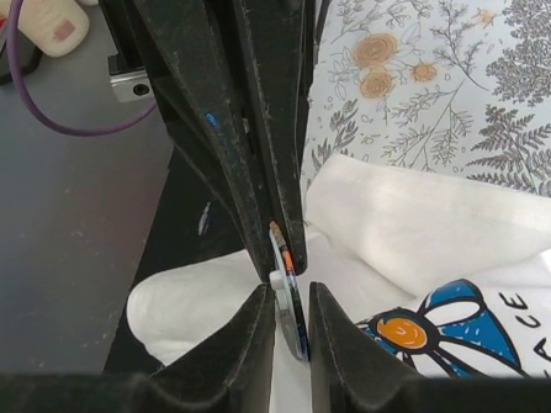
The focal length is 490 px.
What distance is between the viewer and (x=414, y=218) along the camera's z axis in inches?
12.74

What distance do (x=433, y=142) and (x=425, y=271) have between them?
0.103 meters

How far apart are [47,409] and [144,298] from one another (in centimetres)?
26.9

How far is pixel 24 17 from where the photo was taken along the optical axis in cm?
61.7

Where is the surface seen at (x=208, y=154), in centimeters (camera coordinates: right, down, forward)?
(-2.4, -1.8, 17.7)

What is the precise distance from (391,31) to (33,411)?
0.444m

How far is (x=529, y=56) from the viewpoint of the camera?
35.3 cm

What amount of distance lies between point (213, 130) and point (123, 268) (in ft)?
1.045

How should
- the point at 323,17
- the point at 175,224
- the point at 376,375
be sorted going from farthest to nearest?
the point at 323,17 > the point at 175,224 > the point at 376,375

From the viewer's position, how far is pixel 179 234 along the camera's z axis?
414mm

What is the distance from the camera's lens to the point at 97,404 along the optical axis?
0.033 metres

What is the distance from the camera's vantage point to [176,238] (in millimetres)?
413

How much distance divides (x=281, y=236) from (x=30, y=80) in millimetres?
653

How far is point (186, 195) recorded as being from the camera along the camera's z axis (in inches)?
17.07

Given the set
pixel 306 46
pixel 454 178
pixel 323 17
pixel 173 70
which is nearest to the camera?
pixel 173 70

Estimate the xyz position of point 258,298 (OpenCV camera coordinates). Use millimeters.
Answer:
(-4, 24, 125)

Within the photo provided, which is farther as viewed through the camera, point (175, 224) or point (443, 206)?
point (175, 224)

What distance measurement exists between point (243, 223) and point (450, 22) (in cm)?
33.9

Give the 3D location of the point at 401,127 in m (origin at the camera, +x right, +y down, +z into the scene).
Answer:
(0.096, -0.060, 0.370)

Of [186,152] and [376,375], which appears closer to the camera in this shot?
[376,375]

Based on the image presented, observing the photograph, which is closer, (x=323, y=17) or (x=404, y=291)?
(x=404, y=291)

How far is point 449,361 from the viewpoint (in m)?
0.152

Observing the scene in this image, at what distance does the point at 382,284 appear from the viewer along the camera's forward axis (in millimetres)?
313
